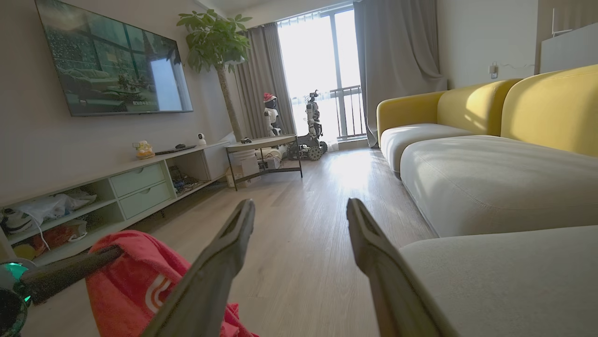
pixel [555, 65] vs pixel [331, 254], which is further away
=> pixel [555, 65]
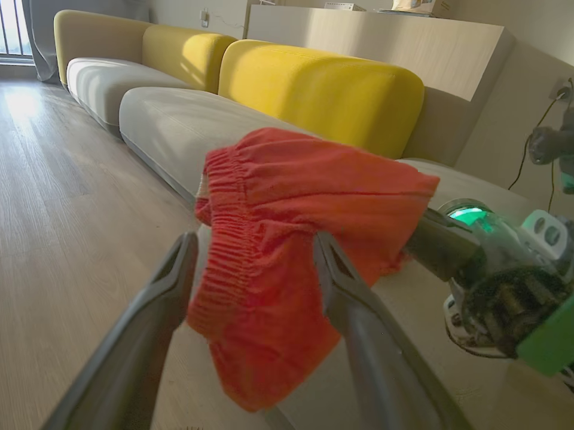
pixel [549, 46] vs pixel [99, 87], which is further away
=> pixel [99, 87]
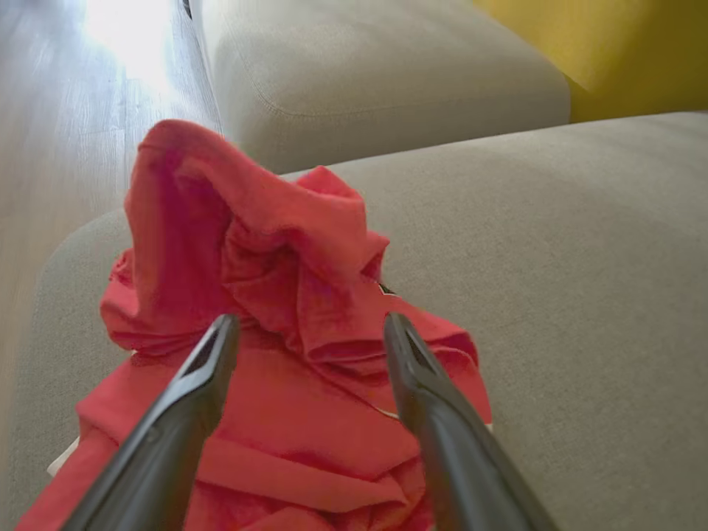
pixel [631, 330] vs pixel [633, 167], which is further away
=> pixel [633, 167]
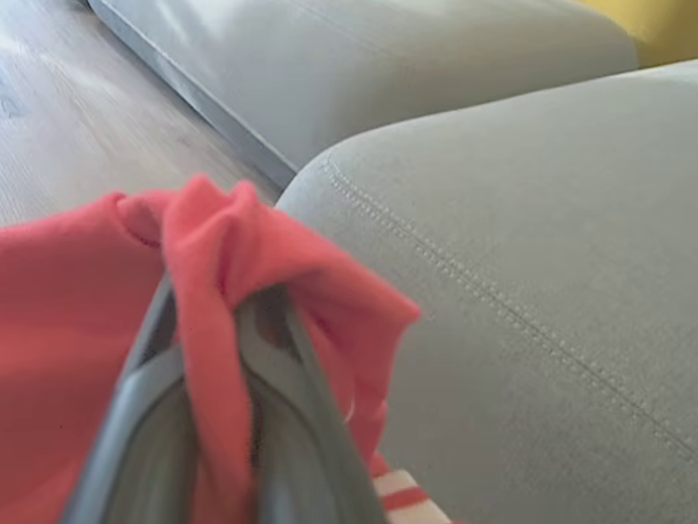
pixel [606, 224] vs pixel [666, 389], which is further away
=> pixel [606, 224]
